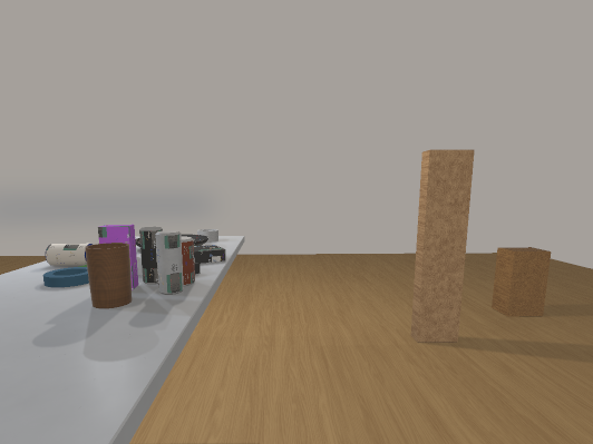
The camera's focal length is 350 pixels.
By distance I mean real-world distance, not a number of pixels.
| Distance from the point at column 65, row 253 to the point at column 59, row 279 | 246 millimeters |
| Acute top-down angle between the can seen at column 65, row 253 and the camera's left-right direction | 5° |
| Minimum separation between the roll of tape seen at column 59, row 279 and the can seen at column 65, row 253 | 110 millimeters |
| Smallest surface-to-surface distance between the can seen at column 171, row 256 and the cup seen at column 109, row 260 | 56 millimeters |
